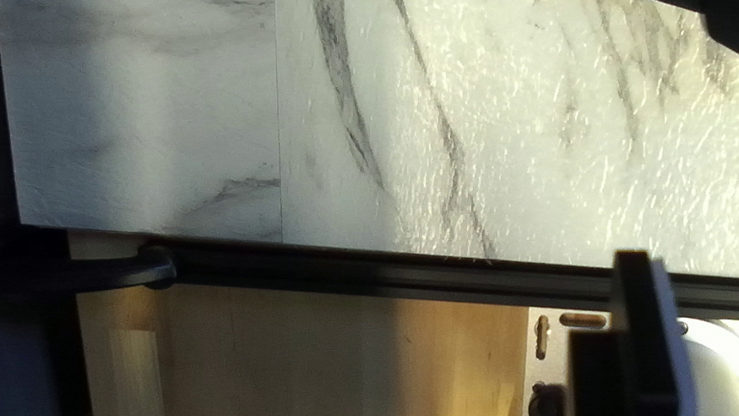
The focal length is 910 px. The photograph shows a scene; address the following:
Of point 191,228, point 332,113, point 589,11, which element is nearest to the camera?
point 589,11

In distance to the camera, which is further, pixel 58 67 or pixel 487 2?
pixel 58 67

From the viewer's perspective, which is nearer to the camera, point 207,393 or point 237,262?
point 237,262

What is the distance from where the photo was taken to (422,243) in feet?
1.813

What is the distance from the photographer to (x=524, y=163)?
1.728ft

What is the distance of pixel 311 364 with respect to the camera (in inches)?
23.64

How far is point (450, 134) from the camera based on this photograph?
0.531 metres

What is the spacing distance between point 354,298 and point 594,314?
0.150m

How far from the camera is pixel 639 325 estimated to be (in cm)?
11.5

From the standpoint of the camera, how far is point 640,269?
128mm

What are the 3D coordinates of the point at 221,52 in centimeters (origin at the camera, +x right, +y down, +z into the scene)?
(-8.0, -8.5, 54.3)

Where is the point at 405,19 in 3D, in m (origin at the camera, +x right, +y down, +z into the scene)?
(0.021, -0.103, 0.517)

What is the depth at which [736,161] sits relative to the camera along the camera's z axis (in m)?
0.502

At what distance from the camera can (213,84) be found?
54.9 cm

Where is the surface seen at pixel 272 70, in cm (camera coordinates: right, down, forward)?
(-5.2, -7.6, 54.1)

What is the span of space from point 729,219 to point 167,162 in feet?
1.087

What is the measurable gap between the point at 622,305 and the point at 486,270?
42.8 cm

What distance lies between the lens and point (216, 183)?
567 mm

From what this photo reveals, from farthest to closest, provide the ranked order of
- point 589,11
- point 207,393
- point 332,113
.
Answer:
point 207,393, point 332,113, point 589,11

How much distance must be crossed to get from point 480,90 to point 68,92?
0.770ft

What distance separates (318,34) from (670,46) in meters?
0.194

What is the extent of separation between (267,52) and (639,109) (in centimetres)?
21.1

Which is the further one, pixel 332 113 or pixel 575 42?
pixel 332 113
